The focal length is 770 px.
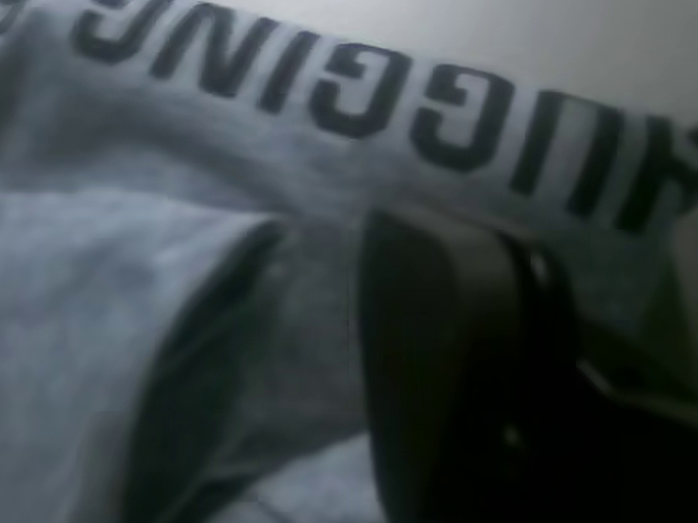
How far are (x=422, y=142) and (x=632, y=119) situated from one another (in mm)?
47

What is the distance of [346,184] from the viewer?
0.607 feet

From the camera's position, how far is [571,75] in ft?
0.767

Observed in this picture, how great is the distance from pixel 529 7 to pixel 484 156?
7.5cm

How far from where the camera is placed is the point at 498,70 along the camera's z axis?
0.233 meters

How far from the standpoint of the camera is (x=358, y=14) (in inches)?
9.33

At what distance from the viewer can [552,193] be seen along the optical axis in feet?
0.609

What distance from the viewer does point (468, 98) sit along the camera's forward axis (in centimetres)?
19.0

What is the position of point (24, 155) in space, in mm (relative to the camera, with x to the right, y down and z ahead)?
(-86, -29, 194)

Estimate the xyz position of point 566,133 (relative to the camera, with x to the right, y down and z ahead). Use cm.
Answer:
(4.7, -2.8, 18.9)

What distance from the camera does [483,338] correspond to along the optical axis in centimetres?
8.0

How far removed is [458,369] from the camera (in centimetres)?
8.0

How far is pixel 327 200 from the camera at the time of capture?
185mm

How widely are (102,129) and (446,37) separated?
0.104m

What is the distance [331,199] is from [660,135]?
74mm

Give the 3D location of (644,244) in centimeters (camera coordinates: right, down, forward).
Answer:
(6.3, -0.3, 18.8)
